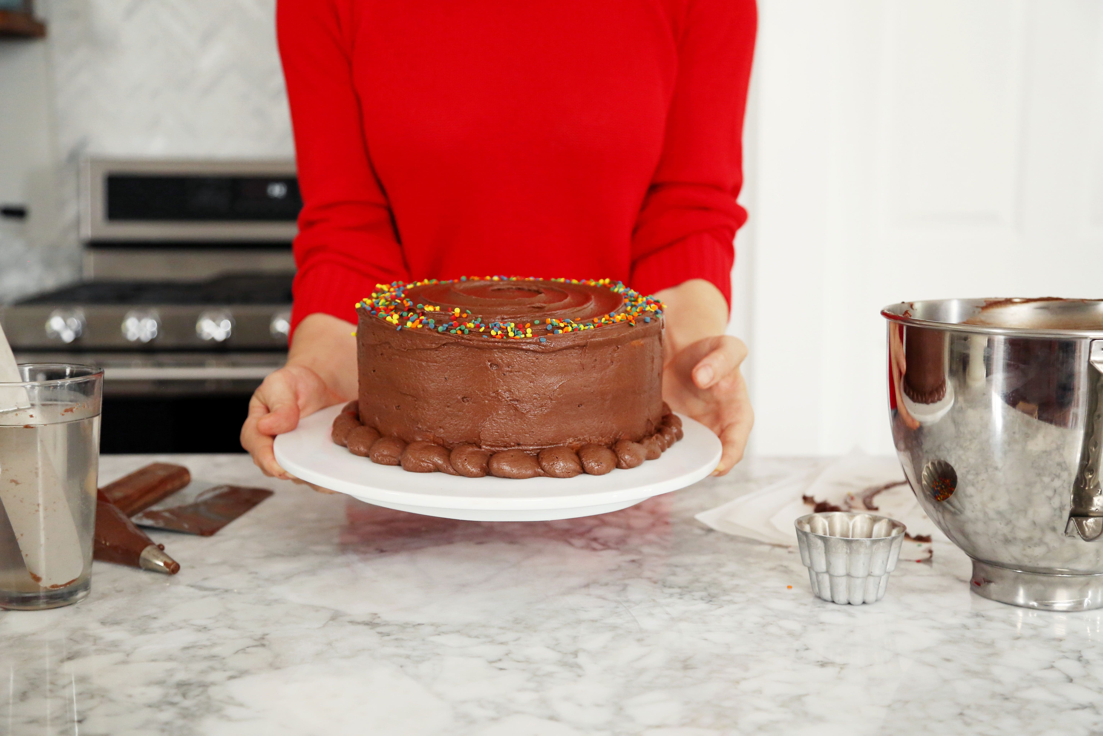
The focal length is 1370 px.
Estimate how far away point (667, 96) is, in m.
1.35
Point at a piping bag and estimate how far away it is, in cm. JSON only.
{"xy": [127, 541], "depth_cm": 93.4}
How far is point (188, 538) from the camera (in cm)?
100.1
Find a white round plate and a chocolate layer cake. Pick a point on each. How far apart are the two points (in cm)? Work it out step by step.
White round plate: pixel (491, 491), depth: about 90.8 cm
Chocolate layer cake: pixel (509, 380), depth: about 98.7 cm
Offset across the image: about 7.4 cm
Depth offset = 98.7 - 90.8 = 7.9 cm
Total distance = sqrt(offset across the image^2 + depth offset^2) = sqrt(7.4^2 + 7.9^2) = 10.8 cm
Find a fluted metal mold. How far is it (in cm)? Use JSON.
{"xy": [849, 554], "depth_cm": 87.2}
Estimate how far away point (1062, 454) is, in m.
0.82
